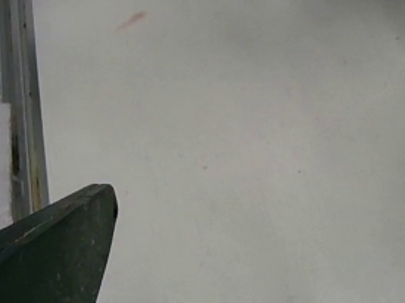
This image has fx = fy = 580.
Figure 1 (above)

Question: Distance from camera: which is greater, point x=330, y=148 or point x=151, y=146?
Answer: Point x=151, y=146.

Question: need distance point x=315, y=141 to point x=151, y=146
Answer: Approx. 5.3 inches.

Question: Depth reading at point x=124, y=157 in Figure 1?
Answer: Approx. 17.9 inches.

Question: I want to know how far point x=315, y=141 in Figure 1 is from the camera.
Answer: Approx. 14.6 inches.

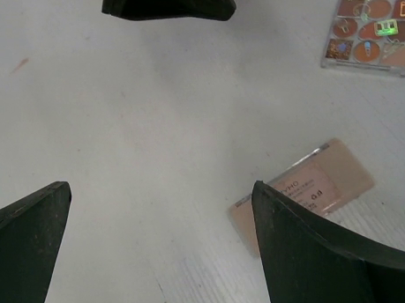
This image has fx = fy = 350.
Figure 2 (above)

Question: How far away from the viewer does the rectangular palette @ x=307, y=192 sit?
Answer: Approx. 10.9 inches.

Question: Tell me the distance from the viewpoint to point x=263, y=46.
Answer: Approx. 13.2 inches.

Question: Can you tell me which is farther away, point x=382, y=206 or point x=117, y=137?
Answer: Point x=117, y=137.

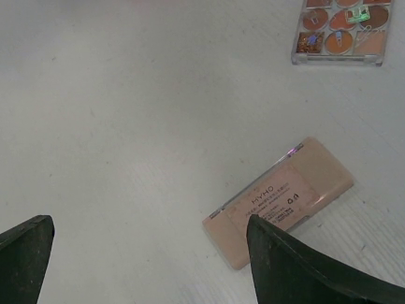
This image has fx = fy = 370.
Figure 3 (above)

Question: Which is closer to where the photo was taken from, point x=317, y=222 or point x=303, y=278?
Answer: Point x=303, y=278.

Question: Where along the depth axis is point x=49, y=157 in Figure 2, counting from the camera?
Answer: Approx. 15.2 inches.

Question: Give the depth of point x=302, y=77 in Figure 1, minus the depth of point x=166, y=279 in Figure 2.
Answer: 3.7 inches.

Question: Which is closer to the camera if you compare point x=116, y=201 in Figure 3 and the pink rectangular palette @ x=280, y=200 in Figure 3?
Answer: The pink rectangular palette @ x=280, y=200 in Figure 3.

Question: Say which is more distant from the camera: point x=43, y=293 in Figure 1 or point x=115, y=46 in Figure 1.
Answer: Point x=115, y=46 in Figure 1.

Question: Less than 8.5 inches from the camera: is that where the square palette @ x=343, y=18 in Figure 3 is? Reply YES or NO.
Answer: NO.

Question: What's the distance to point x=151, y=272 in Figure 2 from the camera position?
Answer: Approx. 12.1 inches.

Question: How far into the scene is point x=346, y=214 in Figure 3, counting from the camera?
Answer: Approx. 10.4 inches.

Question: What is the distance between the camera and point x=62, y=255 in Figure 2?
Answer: Approx. 13.5 inches.

